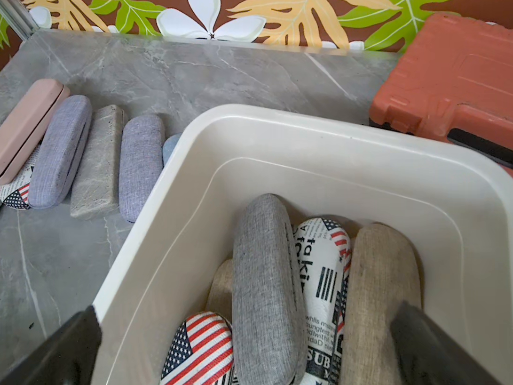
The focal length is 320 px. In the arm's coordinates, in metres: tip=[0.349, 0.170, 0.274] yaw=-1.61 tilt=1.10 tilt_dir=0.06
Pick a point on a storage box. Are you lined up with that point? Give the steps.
Storage box: at (353, 173)
Going straight down, the gripper lands at: (277, 366)
Error right in the image ≈ 0.068 m
Error up in the image ≈ 0.119 m
Image right, in the arm's axes = (cos(yaw), sin(yaw)) = (cos(-1.61), sin(-1.61)) = (-0.039, -0.999)
Image up, in the arm's axes = (-sin(yaw), cos(yaw)) = (0.999, -0.039)
Move = error right × image right + error up × image up = 0.068 × (-0.039, -0.999) + 0.119 × (0.999, -0.039) = (0.116, -0.073) m
Goal = tip + move = (0.349, 0.170) + (0.116, -0.073) = (0.465, 0.097) m
Distance to move = √(0.116² + (-0.073)²) = 0.137 m
Lined up (within 0.02 m)? 0.137 ≥ 0.02, so no
